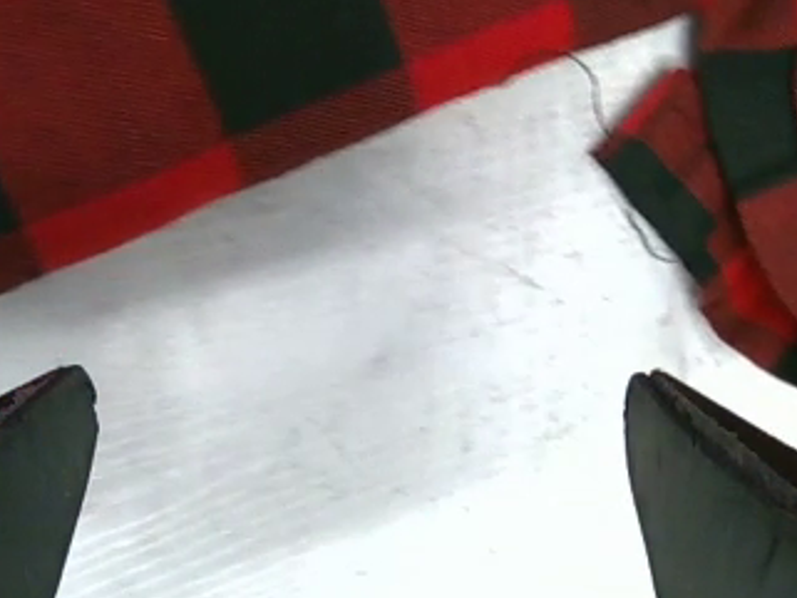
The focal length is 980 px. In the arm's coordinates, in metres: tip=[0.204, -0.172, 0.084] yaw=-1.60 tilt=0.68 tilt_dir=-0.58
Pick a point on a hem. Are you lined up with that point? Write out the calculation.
Hem: pixel (209, 179)
Where the gripper would land if lowered straight down: (248, 262)
Offset right in the picture ≈ -0.010 m
Offset up in the picture ≈ 0.022 m
Picture right, in the arm's axes = (cos(yaw), sin(yaw)) = (cos(-1.60), sin(-1.60)) = (-0.029, -1.000)
Picture up, in the arm's axes = (-sin(yaw), cos(yaw)) = (1.000, -0.029)
Move = offset right * picture right + offset up * picture up = -0.010 * (-0.029, -1.000) + 0.022 * (1.000, -0.029) = (0.022, 0.009) m
New position = tip + move = (0.204, -0.172) + (0.022, 0.009) = (0.226, -0.163) m
Length of the move = sqrt(0.022^2 + 0.009^2) = 0.024 m
Lined up (within 0.02 m)? 0.024 >= 0.02, so no
